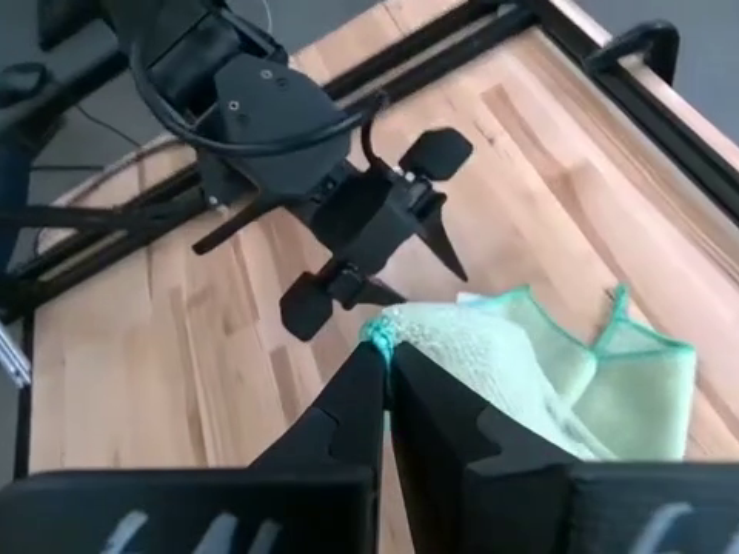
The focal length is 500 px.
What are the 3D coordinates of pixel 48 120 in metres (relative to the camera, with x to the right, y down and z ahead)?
(-0.545, -0.265, 0.813)

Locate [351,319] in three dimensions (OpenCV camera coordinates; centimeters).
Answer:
(-1.8, 4.1, 48.7)

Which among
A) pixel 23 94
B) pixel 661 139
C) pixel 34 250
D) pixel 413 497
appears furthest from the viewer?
pixel 23 94

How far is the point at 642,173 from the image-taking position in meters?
0.45

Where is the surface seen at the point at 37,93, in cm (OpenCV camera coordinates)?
(-54.4, -30.2, 78.5)

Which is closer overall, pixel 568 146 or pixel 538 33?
pixel 568 146

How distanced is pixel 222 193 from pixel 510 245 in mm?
343

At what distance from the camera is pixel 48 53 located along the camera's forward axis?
82.9cm

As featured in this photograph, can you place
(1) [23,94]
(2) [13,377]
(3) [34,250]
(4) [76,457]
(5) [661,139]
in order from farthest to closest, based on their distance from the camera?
1. (1) [23,94]
2. (3) [34,250]
3. (2) [13,377]
4. (4) [76,457]
5. (5) [661,139]

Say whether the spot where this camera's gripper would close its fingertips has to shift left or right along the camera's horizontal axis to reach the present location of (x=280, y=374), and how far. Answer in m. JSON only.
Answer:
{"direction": "left", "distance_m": 0.092}

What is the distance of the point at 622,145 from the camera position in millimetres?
473

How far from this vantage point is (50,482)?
33 millimetres

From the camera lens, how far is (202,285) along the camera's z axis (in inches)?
22.55

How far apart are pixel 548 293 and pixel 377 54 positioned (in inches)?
14.59

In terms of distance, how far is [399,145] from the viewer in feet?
1.85

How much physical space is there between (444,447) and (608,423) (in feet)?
1.20

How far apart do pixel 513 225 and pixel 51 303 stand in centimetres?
60.0

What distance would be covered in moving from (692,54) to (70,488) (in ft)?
6.25

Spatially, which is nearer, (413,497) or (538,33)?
(413,497)

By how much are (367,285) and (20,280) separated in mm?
548

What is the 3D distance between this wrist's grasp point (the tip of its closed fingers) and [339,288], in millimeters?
240

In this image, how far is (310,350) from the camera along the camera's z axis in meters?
0.49

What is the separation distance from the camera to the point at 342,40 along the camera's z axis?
2.212ft

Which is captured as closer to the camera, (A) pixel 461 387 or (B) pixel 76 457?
(A) pixel 461 387

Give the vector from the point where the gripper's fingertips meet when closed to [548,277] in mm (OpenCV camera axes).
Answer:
(150, -18, 331)

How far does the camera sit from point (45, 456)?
1.772 ft

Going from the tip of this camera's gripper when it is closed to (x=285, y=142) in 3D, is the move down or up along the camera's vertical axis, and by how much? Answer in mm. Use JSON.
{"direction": "up", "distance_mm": 88}
